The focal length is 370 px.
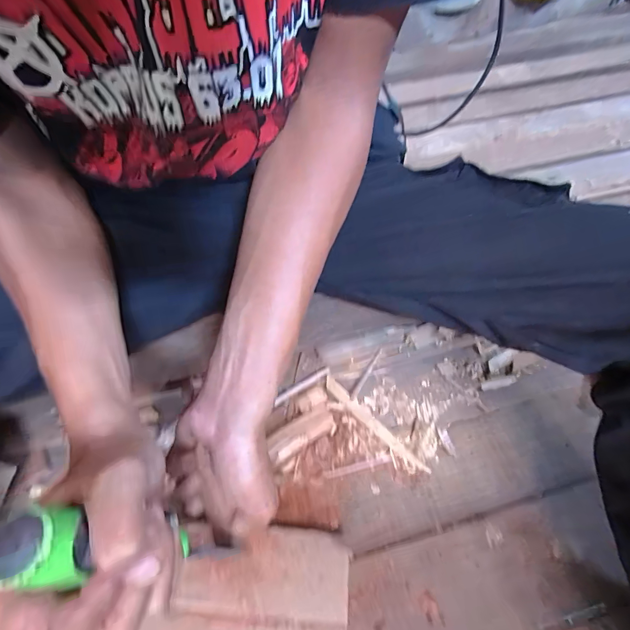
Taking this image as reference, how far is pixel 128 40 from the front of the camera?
8.93 inches

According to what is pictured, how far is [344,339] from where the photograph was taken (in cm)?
54.8

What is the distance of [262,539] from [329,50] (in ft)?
1.389

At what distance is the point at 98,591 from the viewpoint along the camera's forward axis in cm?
16.7

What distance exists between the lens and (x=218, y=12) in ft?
0.599

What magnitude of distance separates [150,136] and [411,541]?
1.522 ft

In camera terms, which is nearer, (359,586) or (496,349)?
(359,586)

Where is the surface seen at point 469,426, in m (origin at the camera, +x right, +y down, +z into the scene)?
(0.202, 0.146, 0.481)

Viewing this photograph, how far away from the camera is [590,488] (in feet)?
1.391

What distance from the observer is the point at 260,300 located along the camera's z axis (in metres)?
0.276

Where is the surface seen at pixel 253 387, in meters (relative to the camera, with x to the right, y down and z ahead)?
(-0.046, 0.054, 0.273)

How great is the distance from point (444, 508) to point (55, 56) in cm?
53.1

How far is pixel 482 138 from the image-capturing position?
0.651 meters

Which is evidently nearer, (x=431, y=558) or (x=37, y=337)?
(x=37, y=337)

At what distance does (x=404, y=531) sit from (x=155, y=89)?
47.3cm

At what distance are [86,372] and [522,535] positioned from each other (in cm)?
46.3

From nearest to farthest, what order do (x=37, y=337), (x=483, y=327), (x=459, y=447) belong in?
(x=37, y=337) < (x=483, y=327) < (x=459, y=447)

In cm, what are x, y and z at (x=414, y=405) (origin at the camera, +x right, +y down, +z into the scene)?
(13.5, 12.3, 49.9)

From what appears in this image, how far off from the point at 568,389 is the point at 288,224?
1.527ft

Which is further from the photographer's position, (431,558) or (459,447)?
(459,447)

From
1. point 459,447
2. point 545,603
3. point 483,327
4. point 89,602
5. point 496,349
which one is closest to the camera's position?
point 89,602

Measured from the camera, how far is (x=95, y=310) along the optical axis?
0.921 ft

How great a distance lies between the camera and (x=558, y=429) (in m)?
0.469
